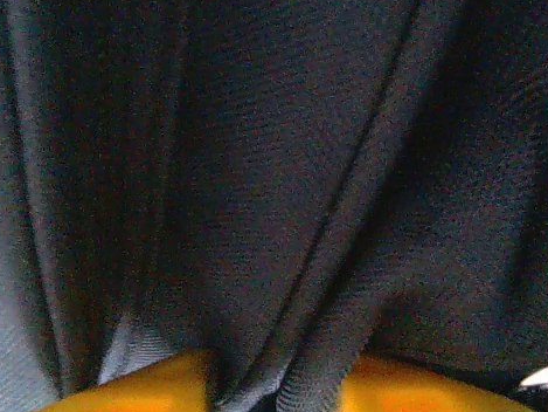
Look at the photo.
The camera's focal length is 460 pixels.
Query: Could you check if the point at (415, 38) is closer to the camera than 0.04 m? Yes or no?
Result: No
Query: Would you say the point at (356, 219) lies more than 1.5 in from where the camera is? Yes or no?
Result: Yes
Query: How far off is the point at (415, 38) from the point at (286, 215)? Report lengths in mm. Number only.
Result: 33
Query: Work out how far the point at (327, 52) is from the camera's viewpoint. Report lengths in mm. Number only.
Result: 62
